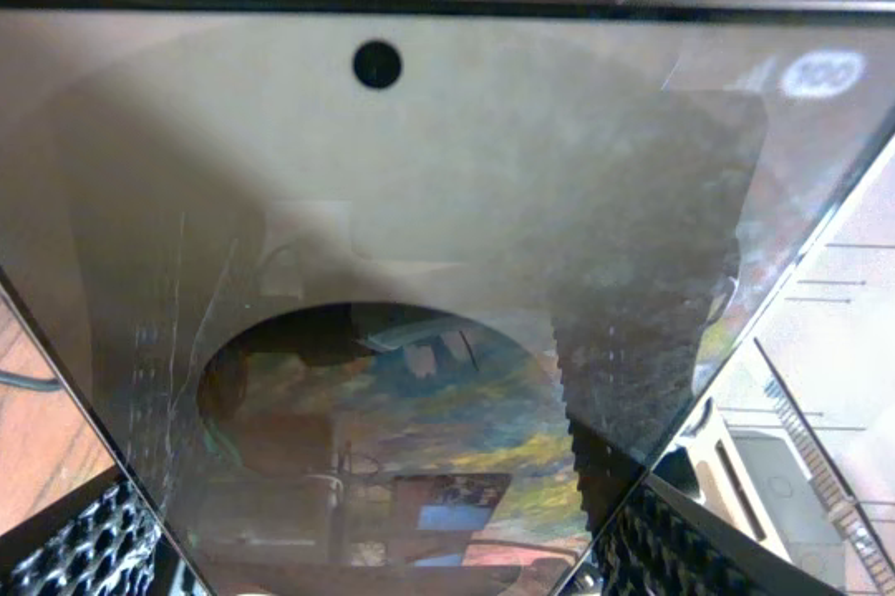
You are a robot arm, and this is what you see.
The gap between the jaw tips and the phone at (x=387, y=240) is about 5.5cm.
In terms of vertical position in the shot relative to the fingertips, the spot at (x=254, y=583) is further down.
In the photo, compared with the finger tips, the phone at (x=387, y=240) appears higher.
